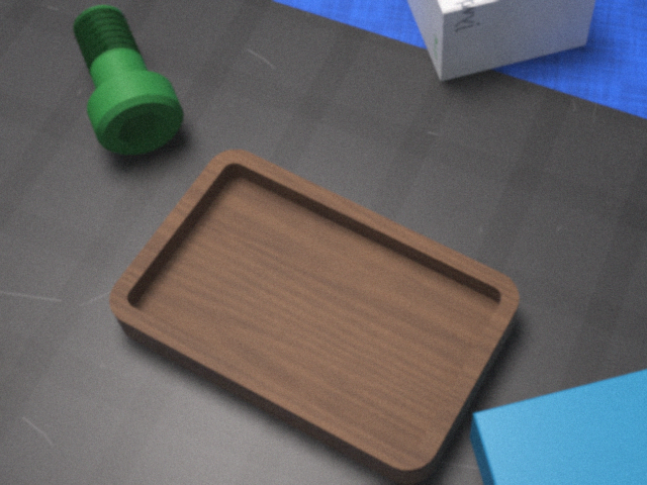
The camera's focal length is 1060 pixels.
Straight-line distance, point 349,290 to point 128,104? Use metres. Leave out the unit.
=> 0.098
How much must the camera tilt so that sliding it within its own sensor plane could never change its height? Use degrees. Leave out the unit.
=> 30
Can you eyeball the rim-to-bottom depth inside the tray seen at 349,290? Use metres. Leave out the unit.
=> 0.009
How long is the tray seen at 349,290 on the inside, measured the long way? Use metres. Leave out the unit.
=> 0.106
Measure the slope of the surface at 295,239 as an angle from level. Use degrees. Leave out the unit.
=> 0
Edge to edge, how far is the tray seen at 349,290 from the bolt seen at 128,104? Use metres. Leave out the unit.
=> 0.021
